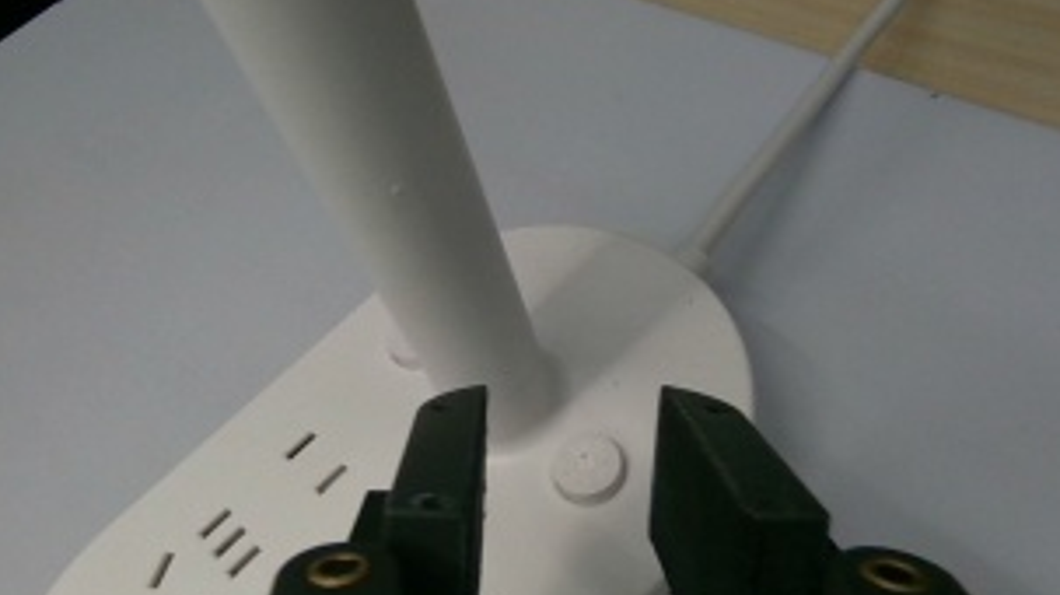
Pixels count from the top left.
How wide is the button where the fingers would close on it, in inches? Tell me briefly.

The true width of the button is 0.5 in.

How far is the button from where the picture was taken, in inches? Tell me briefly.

Relative to the camera, the button sits at a depth of 5.7 in.

